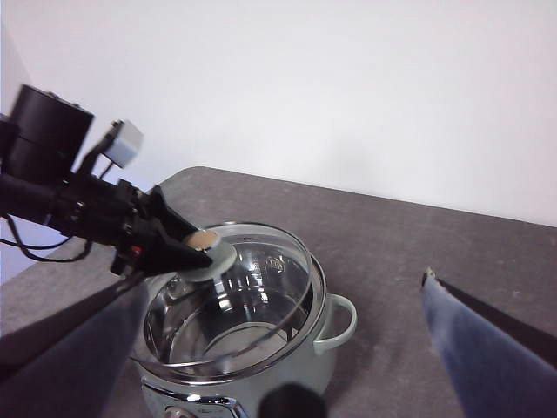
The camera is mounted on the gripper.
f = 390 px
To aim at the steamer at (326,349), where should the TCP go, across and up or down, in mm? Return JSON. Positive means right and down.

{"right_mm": 45, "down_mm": 219}

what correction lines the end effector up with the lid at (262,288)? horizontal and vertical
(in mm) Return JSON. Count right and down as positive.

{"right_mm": -31, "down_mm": 234}

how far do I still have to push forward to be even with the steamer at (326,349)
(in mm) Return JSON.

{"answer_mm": 219}

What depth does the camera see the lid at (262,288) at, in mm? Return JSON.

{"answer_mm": 553}

